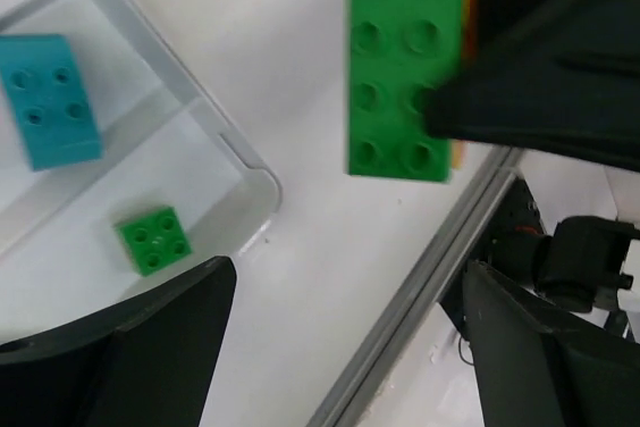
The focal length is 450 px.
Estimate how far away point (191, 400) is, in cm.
11.6
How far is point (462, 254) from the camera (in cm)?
47.3
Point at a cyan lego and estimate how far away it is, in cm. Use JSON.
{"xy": [36, 65], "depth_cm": 20.1}
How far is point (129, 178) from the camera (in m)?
0.264
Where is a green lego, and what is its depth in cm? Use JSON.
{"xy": [404, 33], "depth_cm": 12.0}
